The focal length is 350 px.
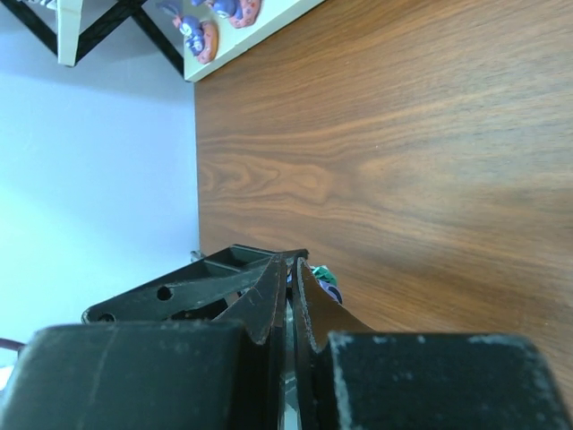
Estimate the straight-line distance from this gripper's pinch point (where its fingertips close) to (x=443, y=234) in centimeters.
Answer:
17.2

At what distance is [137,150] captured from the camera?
2.342ft

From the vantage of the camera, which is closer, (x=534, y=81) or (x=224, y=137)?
(x=534, y=81)

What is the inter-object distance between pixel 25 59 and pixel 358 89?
0.600 meters

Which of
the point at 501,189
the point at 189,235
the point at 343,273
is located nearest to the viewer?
the point at 501,189

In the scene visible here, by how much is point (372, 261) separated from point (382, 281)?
0.071 feet

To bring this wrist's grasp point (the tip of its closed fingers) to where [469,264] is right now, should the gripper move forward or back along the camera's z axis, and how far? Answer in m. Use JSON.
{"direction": "forward", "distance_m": 0.109}

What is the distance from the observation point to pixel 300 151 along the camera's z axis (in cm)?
42.5

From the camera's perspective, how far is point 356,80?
13.25 inches

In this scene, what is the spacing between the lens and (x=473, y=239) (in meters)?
0.254

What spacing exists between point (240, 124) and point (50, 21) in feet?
1.258

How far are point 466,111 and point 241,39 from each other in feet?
1.103

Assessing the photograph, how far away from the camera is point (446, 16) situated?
0.255 metres

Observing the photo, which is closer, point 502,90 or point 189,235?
point 502,90

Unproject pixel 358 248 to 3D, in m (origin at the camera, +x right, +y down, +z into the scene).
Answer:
(0.065, 0.028, 0.355)

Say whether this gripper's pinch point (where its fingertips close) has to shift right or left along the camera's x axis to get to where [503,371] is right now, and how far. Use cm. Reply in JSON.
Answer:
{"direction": "right", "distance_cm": 2.0}

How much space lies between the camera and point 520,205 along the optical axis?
0.225 m

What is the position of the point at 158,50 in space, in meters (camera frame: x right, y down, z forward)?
(-0.273, -0.342, 0.702)

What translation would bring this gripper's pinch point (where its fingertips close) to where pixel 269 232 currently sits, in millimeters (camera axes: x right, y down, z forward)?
(-33, -1, 356)

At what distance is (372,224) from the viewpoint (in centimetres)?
33.7

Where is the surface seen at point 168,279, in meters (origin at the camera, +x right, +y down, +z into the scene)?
(-0.076, 0.036, 0.213)

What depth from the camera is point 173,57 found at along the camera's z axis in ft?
2.196

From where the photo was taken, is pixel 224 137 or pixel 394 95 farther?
pixel 224 137

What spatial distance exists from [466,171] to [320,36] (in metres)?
0.224

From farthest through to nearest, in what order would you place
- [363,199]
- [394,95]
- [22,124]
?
[22,124] > [363,199] > [394,95]

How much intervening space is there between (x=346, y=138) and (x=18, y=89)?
1.952ft

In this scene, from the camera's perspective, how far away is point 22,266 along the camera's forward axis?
63.9cm
